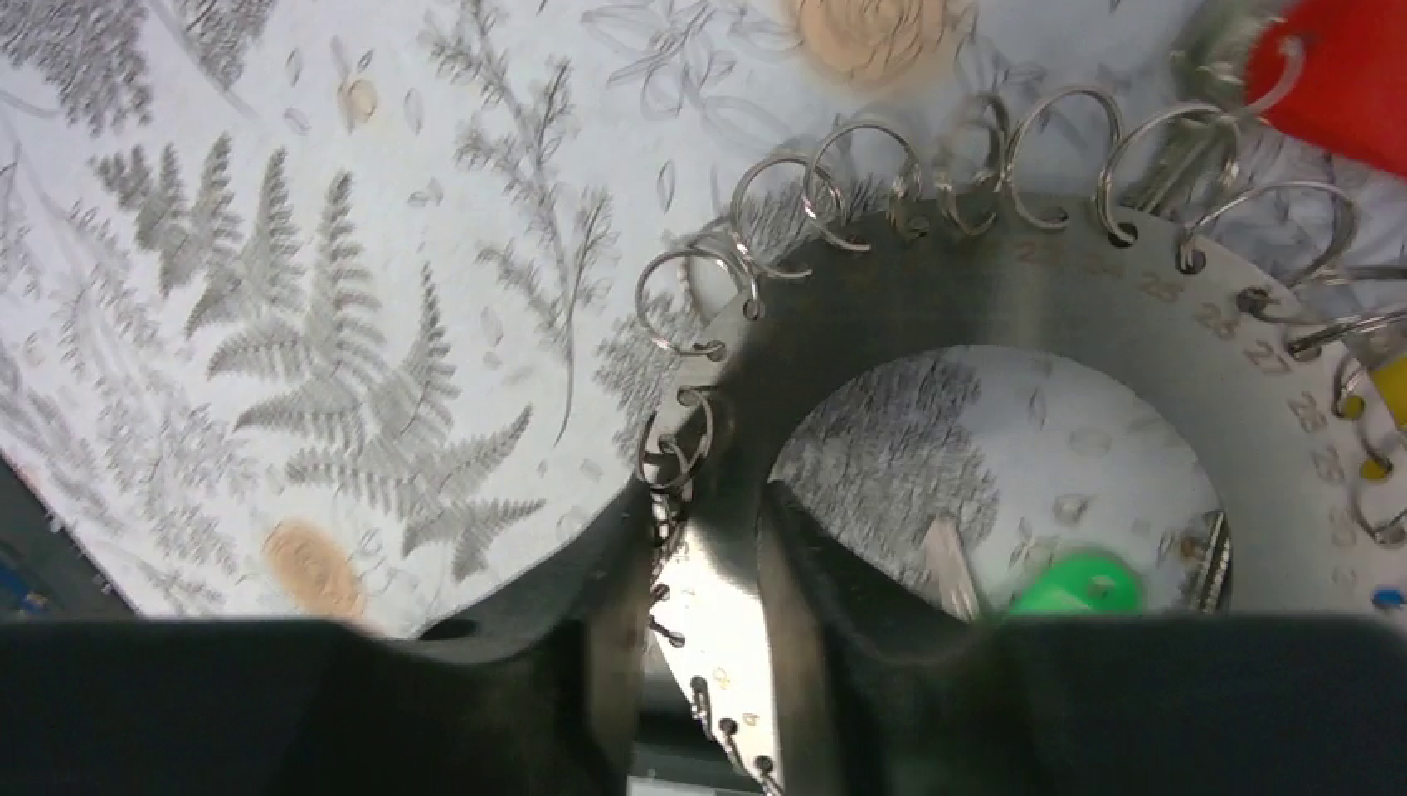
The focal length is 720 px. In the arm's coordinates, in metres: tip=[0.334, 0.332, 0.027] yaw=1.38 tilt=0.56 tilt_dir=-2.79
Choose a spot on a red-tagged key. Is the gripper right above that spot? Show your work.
Red-tagged key: at (1341, 111)
Going straight down, the gripper lands at: (706, 494)
Error right in the picture ≈ 0.097 m
Error up in the picture ≈ 0.073 m
Picture right, in the arm's axes = (cos(yaw), sin(yaw)) = (cos(1.38), sin(1.38)) = (0.190, 0.982)
Picture up, in the arm's axes = (-sin(yaw), cos(yaw)) = (-0.982, 0.190)
Move = error right · picture right + error up · picture up = 0.097 · (0.190, 0.982) + 0.073 · (-0.982, 0.190) = (-0.053, 0.109) m
Goal = tip + move = (0.334, 0.332) + (-0.053, 0.109) = (0.281, 0.441) m
Length of the move = √((-0.053)² + 0.109²) = 0.121 m
Lined up (within 0.02 m)? 0.121 ≥ 0.02, so no
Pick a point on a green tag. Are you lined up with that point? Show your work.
Green tag: at (1087, 584)
Going straight down, the gripper lands at: (706, 494)
Error right in the picture ≈ 0.079 m
Error up in the picture ≈ -0.021 m
Picture right, in the arm's axes = (cos(yaw), sin(yaw)) = (cos(1.38), sin(1.38)) = (0.190, 0.982)
Picture up, in the arm's axes = (-sin(yaw), cos(yaw)) = (-0.982, 0.190)
Move = error right · picture right + error up · picture up = 0.079 · (0.190, 0.982) + (-0.021) · (-0.982, 0.190) = (0.036, 0.074) m
Goal = tip + move = (0.334, 0.332) + (0.036, 0.074) = (0.370, 0.406) m
Length of the move = √(0.036² + 0.074²) = 0.082 m
Lined up (within 0.02 m)? 0.082 ≥ 0.02, so no
